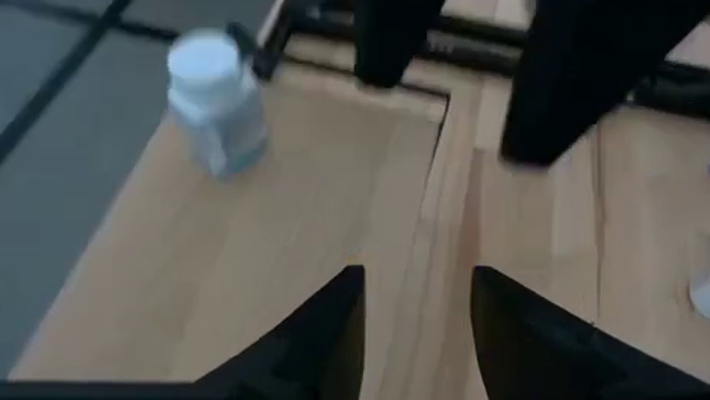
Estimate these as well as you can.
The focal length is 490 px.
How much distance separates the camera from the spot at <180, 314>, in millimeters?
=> 287 mm
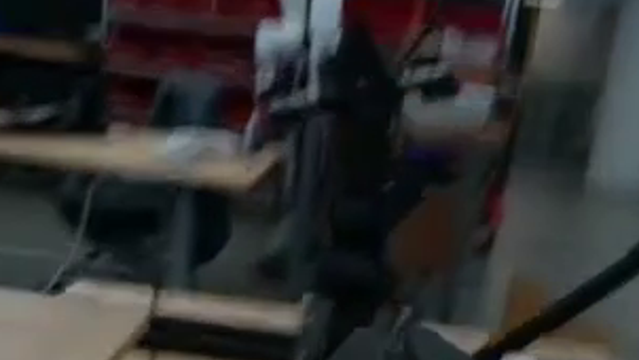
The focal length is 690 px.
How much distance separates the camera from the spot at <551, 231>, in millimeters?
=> 4546 mm
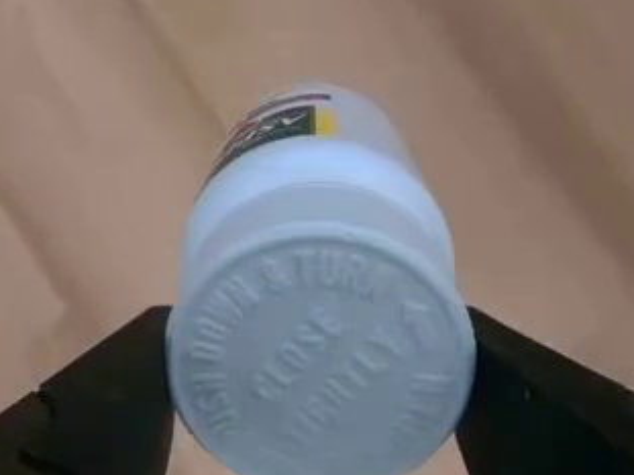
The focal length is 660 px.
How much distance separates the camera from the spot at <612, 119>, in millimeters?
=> 322 mm
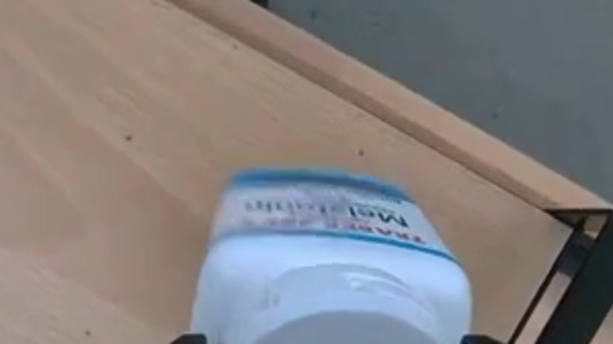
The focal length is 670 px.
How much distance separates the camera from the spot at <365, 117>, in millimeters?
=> 186 mm
